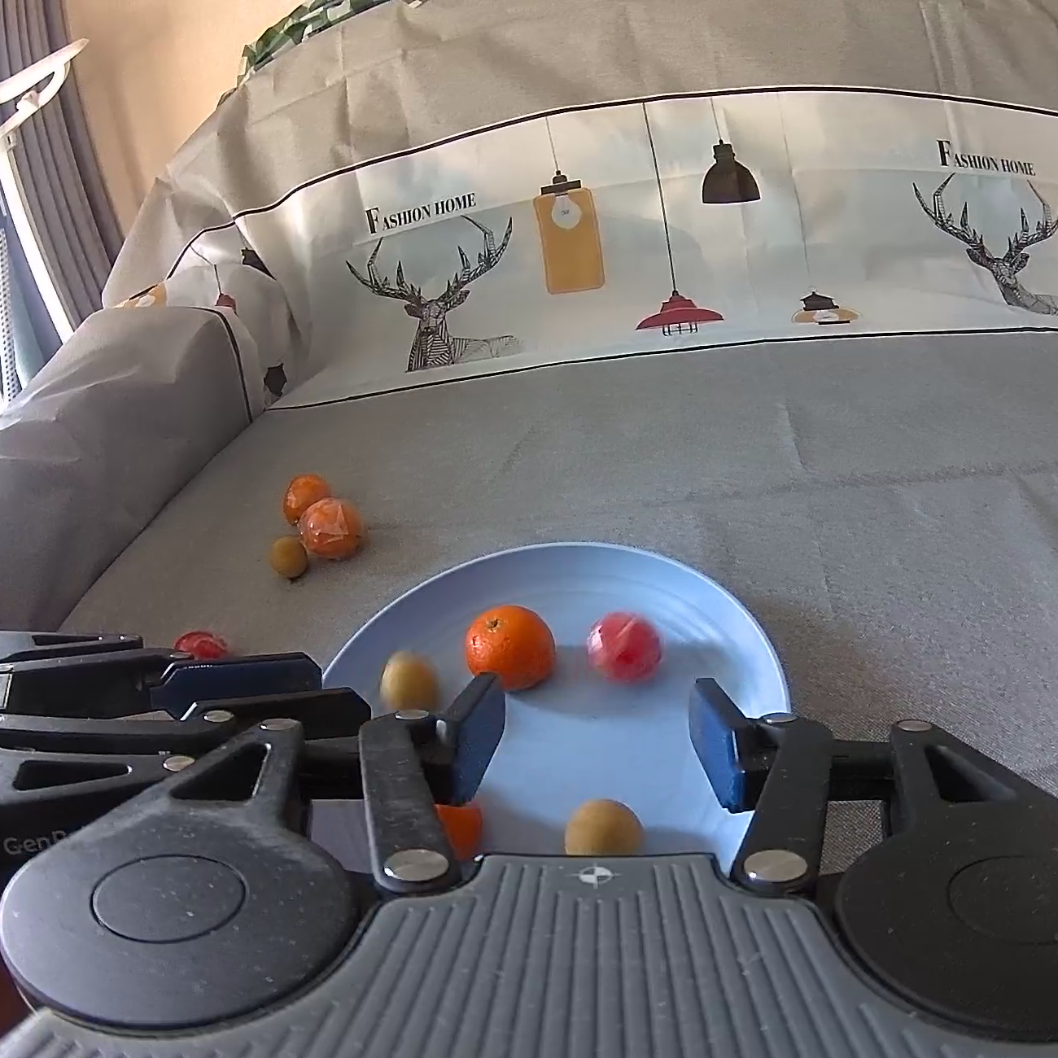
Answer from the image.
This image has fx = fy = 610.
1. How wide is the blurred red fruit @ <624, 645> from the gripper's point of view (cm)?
about 3.0 cm
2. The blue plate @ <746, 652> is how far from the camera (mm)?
about 230 mm
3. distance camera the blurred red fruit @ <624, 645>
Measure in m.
about 0.238 m
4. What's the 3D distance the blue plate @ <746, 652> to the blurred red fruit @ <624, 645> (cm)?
about 4.8 cm
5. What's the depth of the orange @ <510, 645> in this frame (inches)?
about 9.6 in
